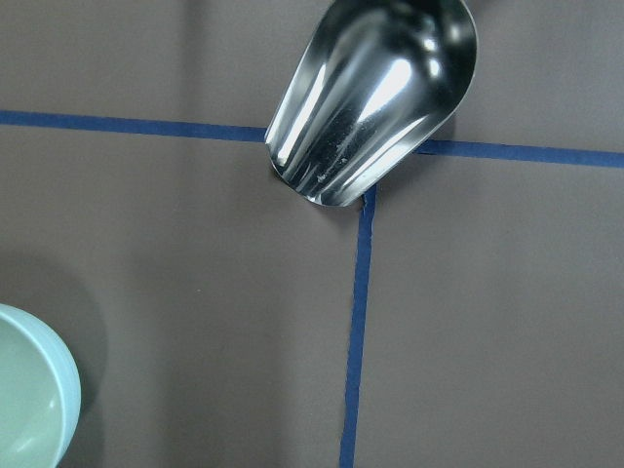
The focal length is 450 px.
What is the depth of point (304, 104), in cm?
28.7
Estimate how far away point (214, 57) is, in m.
0.311
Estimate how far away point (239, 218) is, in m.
0.314
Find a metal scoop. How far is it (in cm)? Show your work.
Location: (384, 72)
Edges: (302, 58), (438, 126)
Apparent span = √((438 − 302)² + (126 − 58)²) = 152 px
Physical span ≈ 9.3 cm
Depth = focal length × physical span / apparent span = 450 × 9.3 / 152 = 27.5 cm
